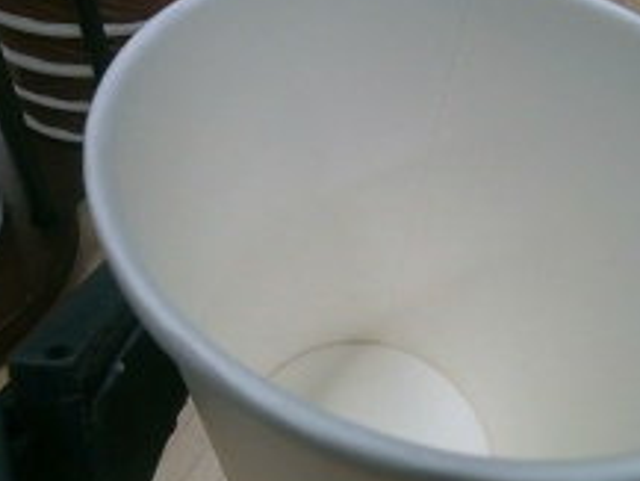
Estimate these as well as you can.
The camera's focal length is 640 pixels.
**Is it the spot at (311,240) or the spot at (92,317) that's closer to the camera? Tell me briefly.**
It's the spot at (92,317).

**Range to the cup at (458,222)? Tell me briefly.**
The cup at (458,222) sits about 10.3 centimetres away.

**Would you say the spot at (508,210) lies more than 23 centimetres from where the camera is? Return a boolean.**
false

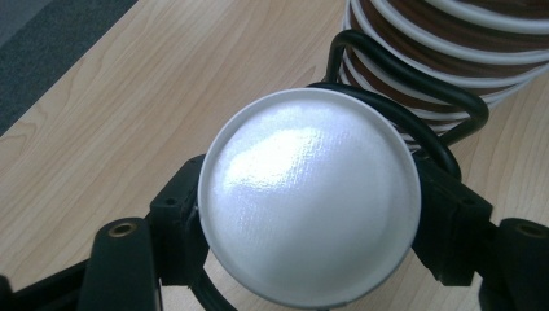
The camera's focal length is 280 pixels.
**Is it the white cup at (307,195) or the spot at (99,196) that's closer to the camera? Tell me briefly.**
It's the white cup at (307,195).

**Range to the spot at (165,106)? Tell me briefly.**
The spot at (165,106) sits about 24.5 centimetres away.

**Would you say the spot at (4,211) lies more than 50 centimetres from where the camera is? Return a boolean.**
false

